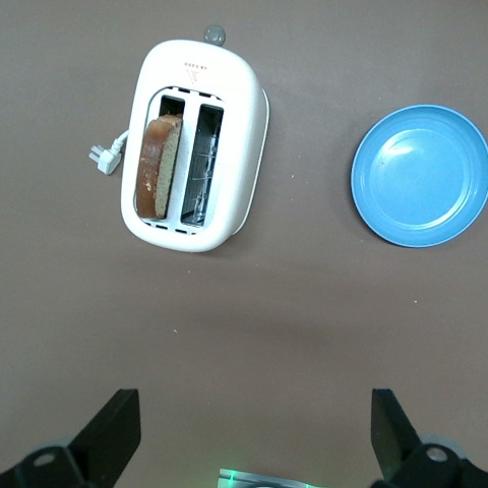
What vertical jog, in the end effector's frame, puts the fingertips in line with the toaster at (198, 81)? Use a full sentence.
The gripper's vertical error to the toaster at (198, 81), expressed in its own frame, is 210 millimetres up.

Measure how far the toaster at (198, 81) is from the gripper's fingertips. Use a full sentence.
Measured at the fingertips, my distance to the toaster is 339 millimetres.

